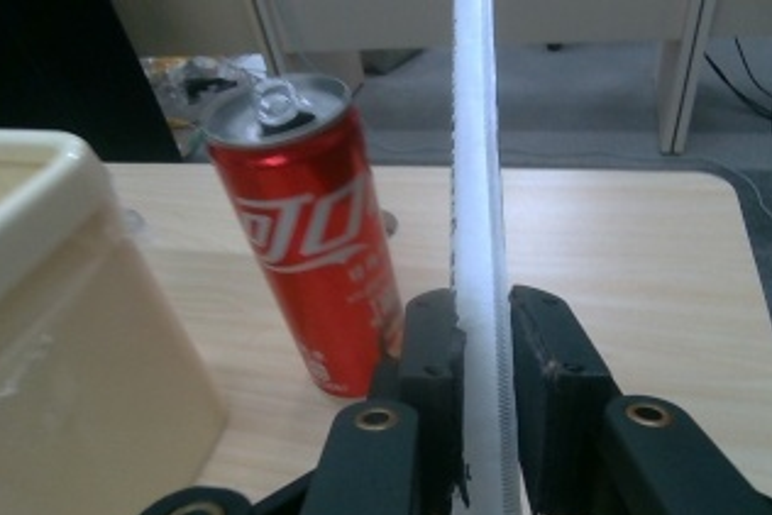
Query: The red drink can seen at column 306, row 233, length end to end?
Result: roughly 12.4 cm
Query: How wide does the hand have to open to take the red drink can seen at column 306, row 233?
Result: roughly 5.2 cm
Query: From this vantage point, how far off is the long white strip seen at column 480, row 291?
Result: roughly 10.0 cm
